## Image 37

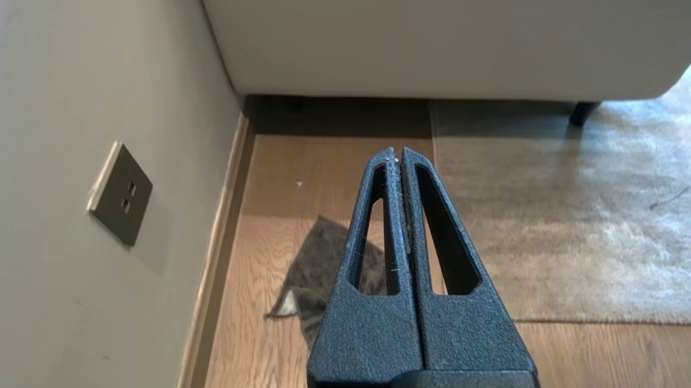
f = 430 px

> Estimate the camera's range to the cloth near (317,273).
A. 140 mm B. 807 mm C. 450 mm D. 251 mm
B. 807 mm
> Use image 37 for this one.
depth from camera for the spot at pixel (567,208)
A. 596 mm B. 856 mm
B. 856 mm
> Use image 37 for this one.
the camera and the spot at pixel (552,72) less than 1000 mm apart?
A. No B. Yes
B. Yes
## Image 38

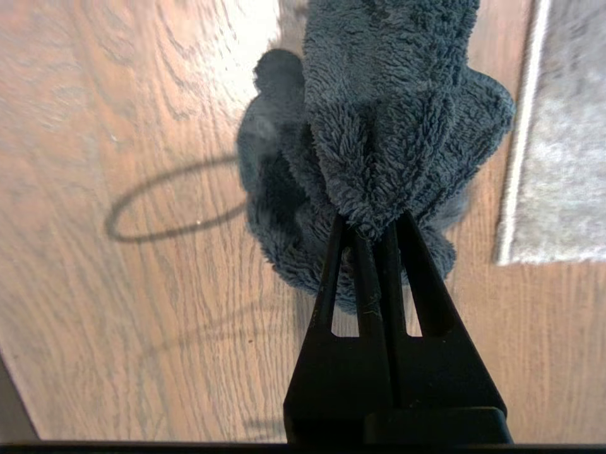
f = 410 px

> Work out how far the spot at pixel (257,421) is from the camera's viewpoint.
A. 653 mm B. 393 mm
B. 393 mm
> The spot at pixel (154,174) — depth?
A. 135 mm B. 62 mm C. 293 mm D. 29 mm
C. 293 mm
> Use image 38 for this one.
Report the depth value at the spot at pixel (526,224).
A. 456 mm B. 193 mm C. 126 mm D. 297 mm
D. 297 mm
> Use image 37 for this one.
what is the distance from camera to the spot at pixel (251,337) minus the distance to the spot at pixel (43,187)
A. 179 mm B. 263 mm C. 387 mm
C. 387 mm
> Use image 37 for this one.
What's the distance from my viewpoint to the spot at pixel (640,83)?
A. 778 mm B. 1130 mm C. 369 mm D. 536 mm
A. 778 mm
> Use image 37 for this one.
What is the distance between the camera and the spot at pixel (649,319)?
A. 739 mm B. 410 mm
A. 739 mm
